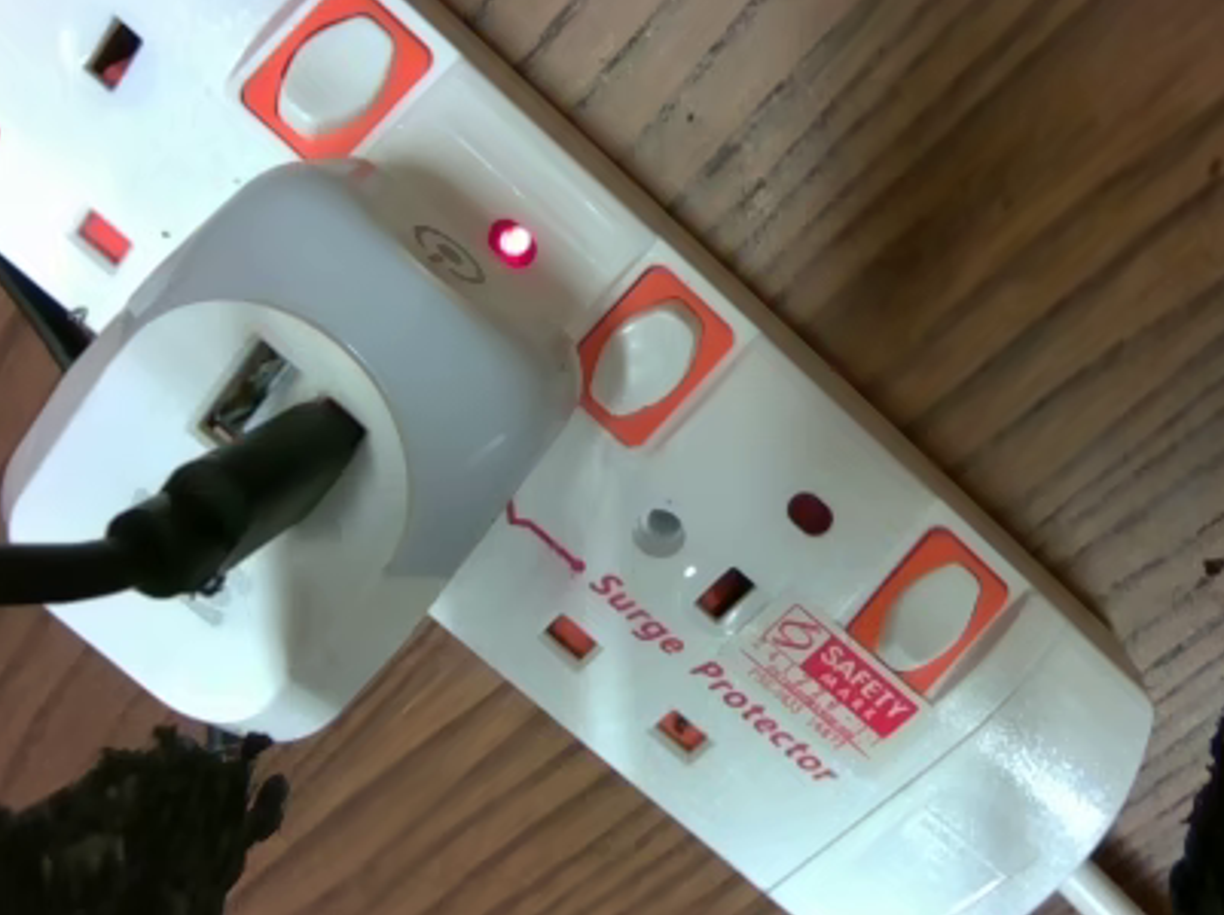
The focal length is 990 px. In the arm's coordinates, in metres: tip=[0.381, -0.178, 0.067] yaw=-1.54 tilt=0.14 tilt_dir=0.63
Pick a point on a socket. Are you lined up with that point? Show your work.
Socket: pixel (764, 587)
Spot straight below the gripper: (751, 576)
Offset right in the picture ≈ 0.002 m
Offset up in the picture ≈ -0.002 m
Picture right, in the arm's axes = (cos(yaw), sin(yaw)) = (cos(-1.54), sin(-1.54)) = (0.031, -1.000)
Picture up, in the arm's axes = (-sin(yaw), cos(yaw)) = (1.000, 0.031)
Move = offset right × picture right + offset up × picture up = 0.002 × (0.031, -1.000) + (-0.002) × (1.000, 0.031) = (-0.002, -0.002) m
Target = tip + move = (0.381, -0.178) + (-0.002, -0.002) = (0.379, -0.180) m
Distance to move = √((-0.002)² + (-0.002)²) = 0.003 m
Lined up (within 0.02 m)? 0.003 < 0.02, so yes
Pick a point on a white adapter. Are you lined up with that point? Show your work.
White adapter: pixel (413, 327)
Spot straight below the gripper: (751, 576)
Offset right in the picture ≈ -0.033 m
Offset up in the picture ≈ 0.041 m
Picture right, in the arm's axes = (cos(yaw), sin(yaw)) = (cos(-1.54), sin(-1.54)) = (0.031, -1.000)
Picture up, in the arm's axes = (-sin(yaw), cos(yaw)) = (1.000, 0.031)
Move = offset right × picture right + offset up × picture up = -0.033 × (0.031, -1.000) + 0.041 × (1.000, 0.031) = (0.040, 0.034) m
Target = tip + move = (0.381, -0.178) + (0.040, 0.034) = (0.421, -0.144) m
Distance to move = √(0.040² + 0.034²) = 0.052 m
Lined up (within 0.02 m)? 0.052 ≥ 0.02, so no
